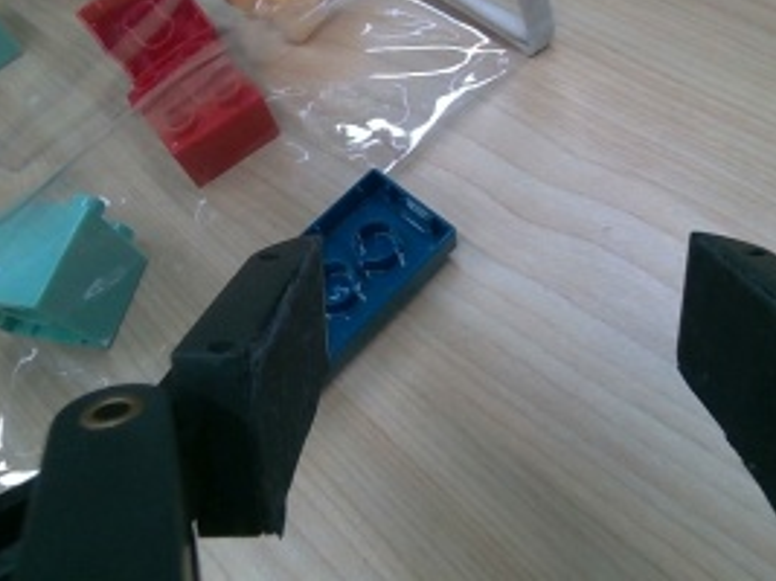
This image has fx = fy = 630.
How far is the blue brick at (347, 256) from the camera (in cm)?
17.6
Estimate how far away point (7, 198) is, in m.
0.20
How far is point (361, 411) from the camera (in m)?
0.16
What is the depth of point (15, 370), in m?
0.17
